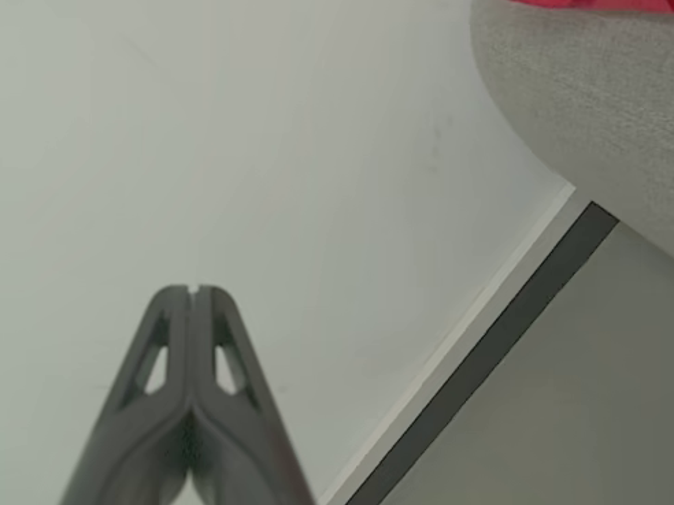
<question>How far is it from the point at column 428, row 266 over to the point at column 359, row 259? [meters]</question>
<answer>Roughly 0.070 meters.</answer>
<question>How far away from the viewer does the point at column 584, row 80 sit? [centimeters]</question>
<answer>Approximately 32.5 centimeters.</answer>
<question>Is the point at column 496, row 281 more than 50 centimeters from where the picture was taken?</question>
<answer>Yes.</answer>
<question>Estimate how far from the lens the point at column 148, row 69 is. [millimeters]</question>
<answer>About 523 millimeters.</answer>
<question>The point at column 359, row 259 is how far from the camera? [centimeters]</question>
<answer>The camera is 65.4 centimeters from the point at column 359, row 259.</answer>
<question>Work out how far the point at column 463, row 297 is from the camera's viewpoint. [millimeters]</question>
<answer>707 millimeters from the camera.</answer>
